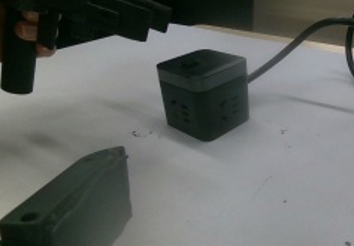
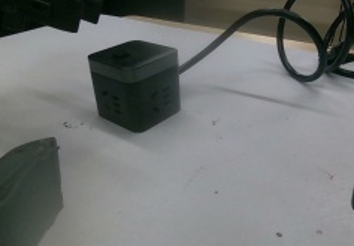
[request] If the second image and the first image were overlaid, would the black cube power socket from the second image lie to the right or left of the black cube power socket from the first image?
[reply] Left.
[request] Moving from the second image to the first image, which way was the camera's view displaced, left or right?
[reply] Left.
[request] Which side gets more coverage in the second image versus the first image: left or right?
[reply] Right.
